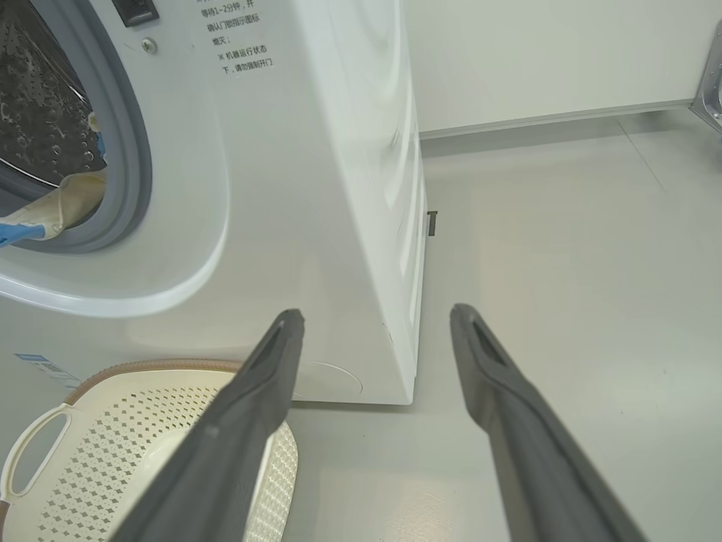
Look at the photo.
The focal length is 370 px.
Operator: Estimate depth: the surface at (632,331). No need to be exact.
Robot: 48 centimetres
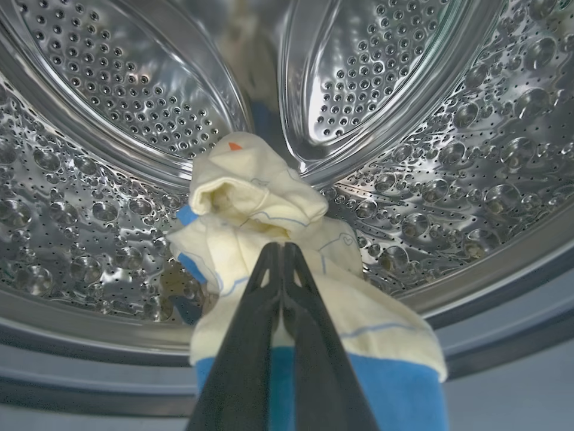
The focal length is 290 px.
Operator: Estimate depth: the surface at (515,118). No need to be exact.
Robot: 26 centimetres
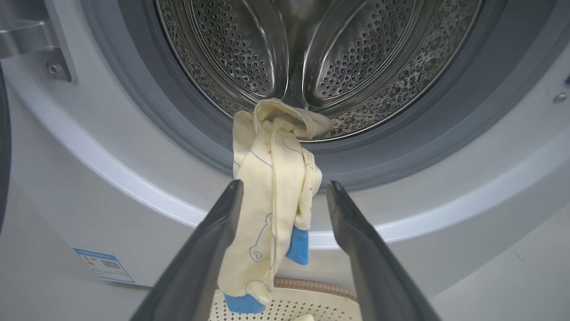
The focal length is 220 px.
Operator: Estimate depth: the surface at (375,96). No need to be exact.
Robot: 48 centimetres
